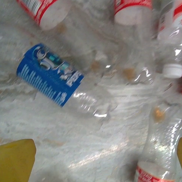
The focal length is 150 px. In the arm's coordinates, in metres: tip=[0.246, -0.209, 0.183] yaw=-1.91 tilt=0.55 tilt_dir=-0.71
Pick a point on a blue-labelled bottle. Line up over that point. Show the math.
Blue-labelled bottle: at (52, 79)
Where the gripper would land: (84, 117)
Gap right in the image ≈ -0.046 m
Gap up in the image ≈ 0.056 m
Image right, in the arm's axes = (cos(yaw), sin(yaw)) = (cos(-1.91), sin(-1.91)) = (-0.333, -0.943)
Image up, in the arm's axes = (-sin(yaw), cos(yaw)) = (0.943, -0.333)
Move = gap right × image right + gap up × image up = -0.046 × (-0.333, -0.943) + 0.056 × (0.943, -0.333) = (0.068, 0.025) m
Goal = tip + move = (0.246, -0.209) + (0.068, 0.025) = (0.314, -0.184) m
Distance to move = √(0.068² + 0.025²) = 0.072 m
Lined up already (within 0.02 m)? 0.072 ≥ 0.02, so no
